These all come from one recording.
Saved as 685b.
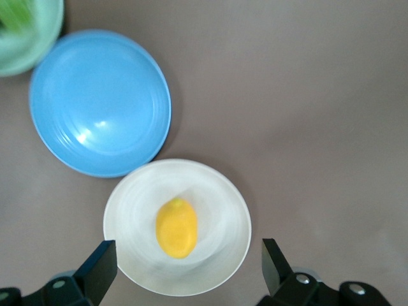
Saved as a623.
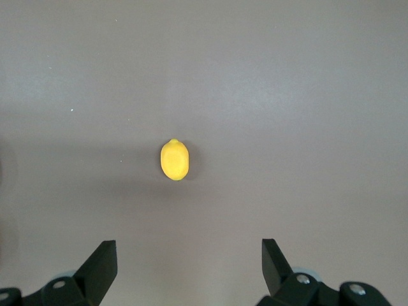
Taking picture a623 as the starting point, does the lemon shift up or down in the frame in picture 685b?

down

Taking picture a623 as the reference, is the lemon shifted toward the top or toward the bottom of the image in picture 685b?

toward the bottom

